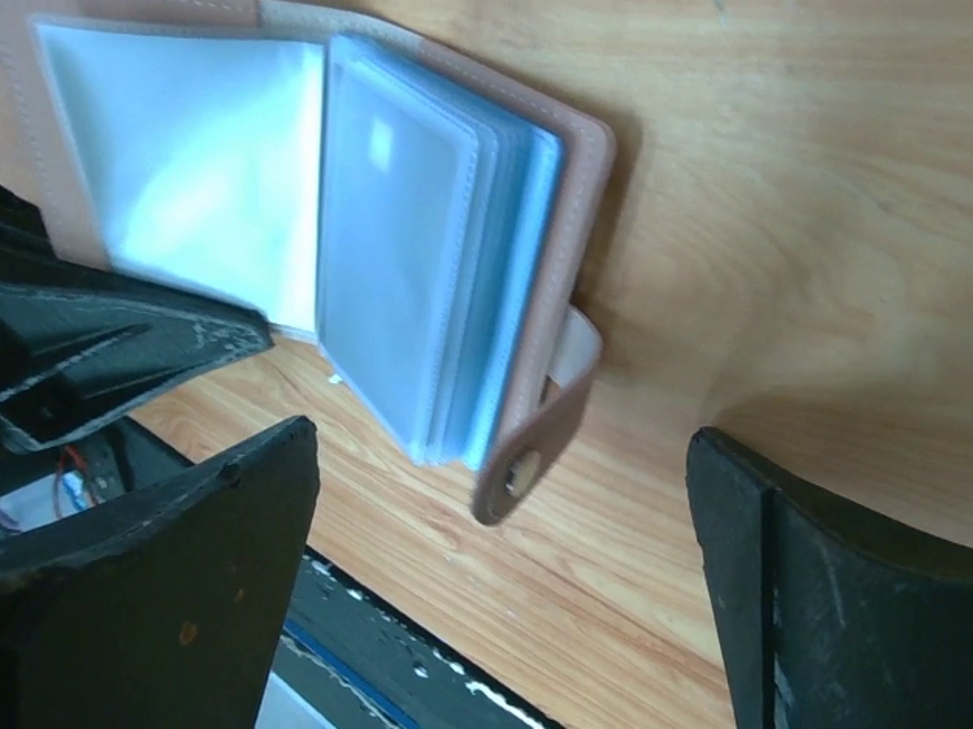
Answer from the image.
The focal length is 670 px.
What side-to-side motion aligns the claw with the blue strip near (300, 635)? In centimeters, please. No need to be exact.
Left by 11 cm

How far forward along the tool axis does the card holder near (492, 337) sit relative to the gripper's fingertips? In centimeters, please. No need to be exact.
2 cm

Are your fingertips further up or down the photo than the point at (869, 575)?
Up

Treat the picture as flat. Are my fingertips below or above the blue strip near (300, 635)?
Above

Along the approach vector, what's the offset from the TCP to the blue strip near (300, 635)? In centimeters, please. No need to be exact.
2 cm

